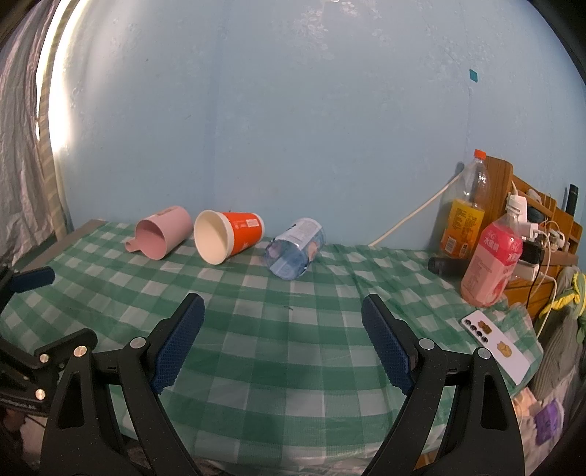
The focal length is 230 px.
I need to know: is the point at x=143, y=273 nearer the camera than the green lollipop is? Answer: This photo doesn't show any green lollipop.
Estimate depth: the point at x=136, y=119. Reply in plain English. Answer: The point at x=136, y=119 is at a depth of 36.5 cm.
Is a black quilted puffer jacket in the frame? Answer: No
Find the orange-capped bottle. Give the pixel, then the depth in cm. Answer: x=463, y=209, 34.8 cm
